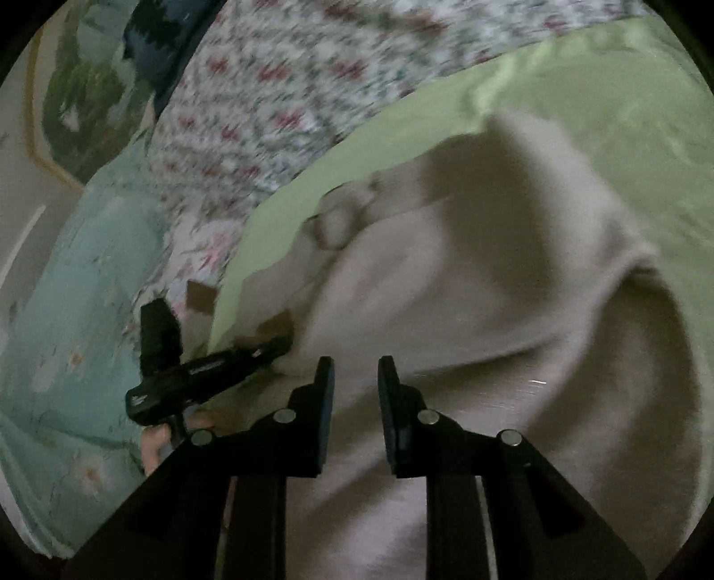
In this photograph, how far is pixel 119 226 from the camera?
0.50 m

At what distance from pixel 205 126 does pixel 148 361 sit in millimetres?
447

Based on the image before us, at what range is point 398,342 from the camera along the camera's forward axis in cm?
19.1

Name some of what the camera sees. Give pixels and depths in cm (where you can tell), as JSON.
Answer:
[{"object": "sweater", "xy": [491, 312], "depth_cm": 15.1}, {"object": "pale teal cover", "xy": [58, 335]}, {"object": "brown cuff", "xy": [277, 324], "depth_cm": 33.5}, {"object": "dark pillow", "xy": [161, 49]}]

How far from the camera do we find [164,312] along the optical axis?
0.23m

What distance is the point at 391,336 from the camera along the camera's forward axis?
19.7 cm

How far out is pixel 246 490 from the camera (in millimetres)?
51

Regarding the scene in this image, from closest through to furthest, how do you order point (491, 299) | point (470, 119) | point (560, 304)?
point (560, 304) < point (491, 299) < point (470, 119)

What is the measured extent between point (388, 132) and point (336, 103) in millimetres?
120

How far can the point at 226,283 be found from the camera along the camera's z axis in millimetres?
552

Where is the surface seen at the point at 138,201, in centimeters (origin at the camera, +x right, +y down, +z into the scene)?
(-57.4, -25.4, 54.4)

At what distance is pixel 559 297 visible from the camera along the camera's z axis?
0.12 m

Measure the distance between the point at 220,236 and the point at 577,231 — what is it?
2.144 feet

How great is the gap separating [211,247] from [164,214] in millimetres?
212

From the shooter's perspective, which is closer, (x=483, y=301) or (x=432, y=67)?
(x=483, y=301)

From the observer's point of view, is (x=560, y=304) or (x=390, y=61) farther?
(x=390, y=61)

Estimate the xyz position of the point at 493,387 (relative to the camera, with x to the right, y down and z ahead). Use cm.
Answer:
(7.7, 4.9, 13.1)

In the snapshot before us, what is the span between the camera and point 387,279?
0.22 m
